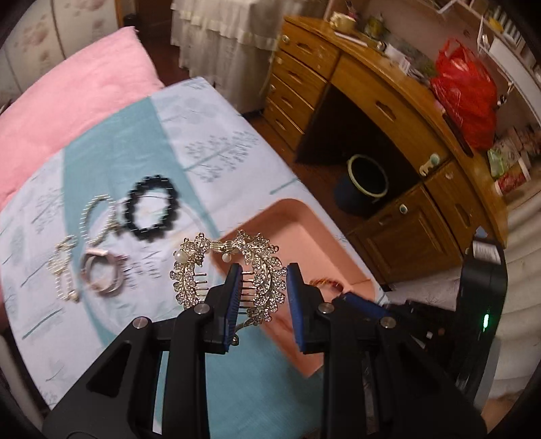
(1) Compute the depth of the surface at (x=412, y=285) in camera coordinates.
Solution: About 29.8 inches
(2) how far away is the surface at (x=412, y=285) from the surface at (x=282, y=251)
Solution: About 34.6 inches
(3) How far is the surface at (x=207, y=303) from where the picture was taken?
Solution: About 3.5 inches
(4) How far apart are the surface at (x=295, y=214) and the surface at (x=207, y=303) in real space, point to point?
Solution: About 7.9 inches
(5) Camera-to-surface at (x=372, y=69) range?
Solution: About 18.8 inches
